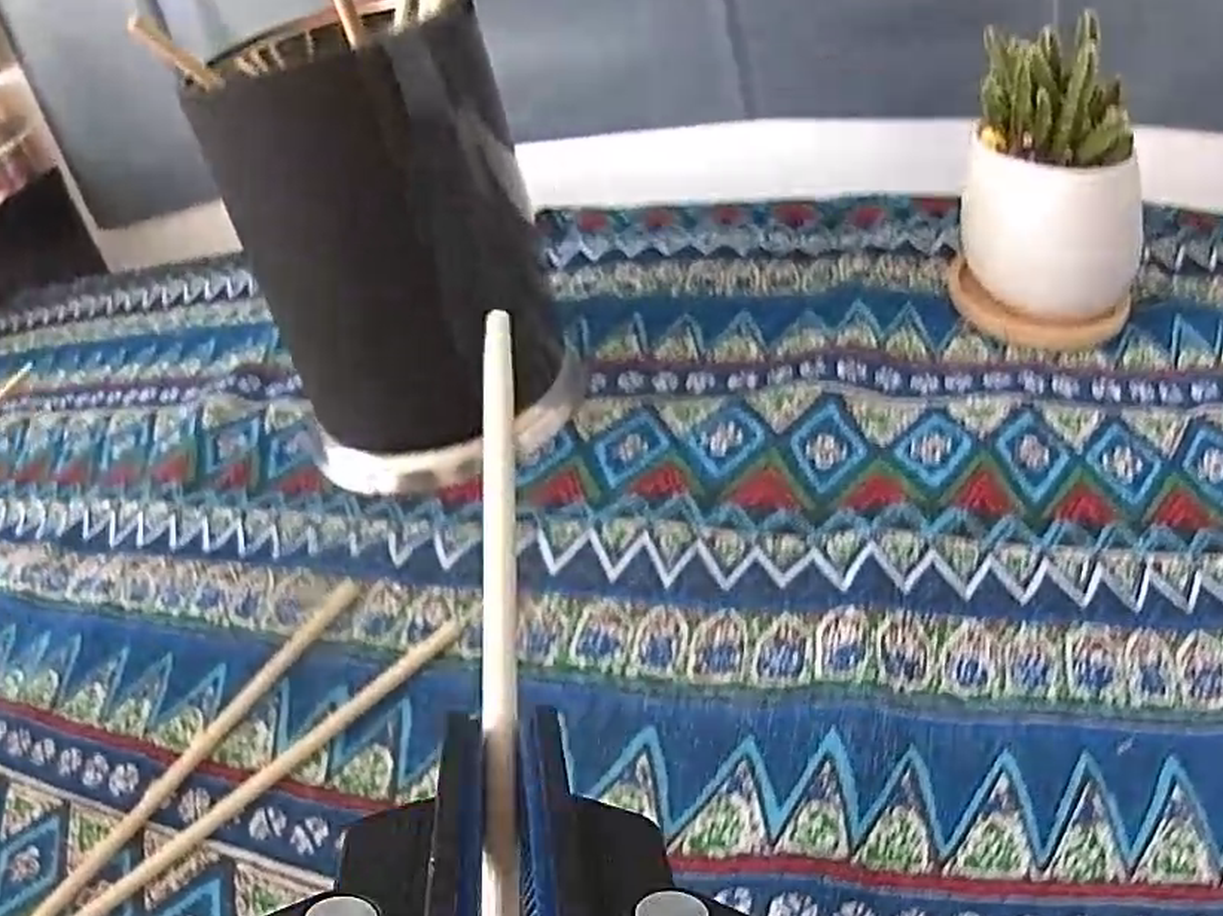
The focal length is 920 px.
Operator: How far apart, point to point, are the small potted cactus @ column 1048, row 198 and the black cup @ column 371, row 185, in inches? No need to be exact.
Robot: Around 9 in, point to point.
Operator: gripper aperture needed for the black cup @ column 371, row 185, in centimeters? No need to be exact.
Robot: Close to 10 cm.
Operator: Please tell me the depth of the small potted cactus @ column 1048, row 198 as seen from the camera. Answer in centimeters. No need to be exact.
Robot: Estimated at 27 cm.
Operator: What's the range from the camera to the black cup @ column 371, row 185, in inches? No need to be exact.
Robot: Maybe 11 in.
